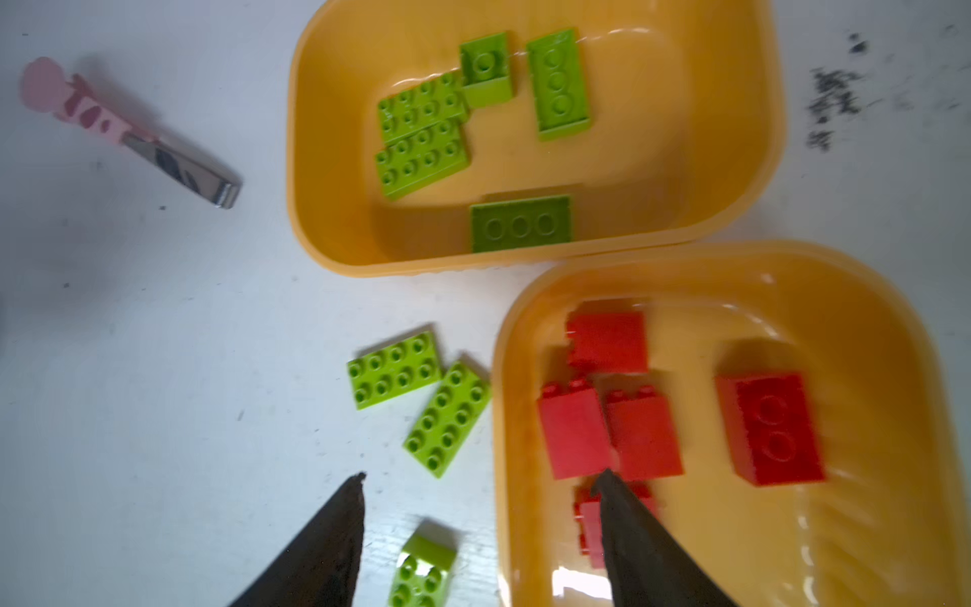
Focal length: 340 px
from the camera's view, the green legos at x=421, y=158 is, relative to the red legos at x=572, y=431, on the left.
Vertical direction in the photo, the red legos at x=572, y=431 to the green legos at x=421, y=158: up.
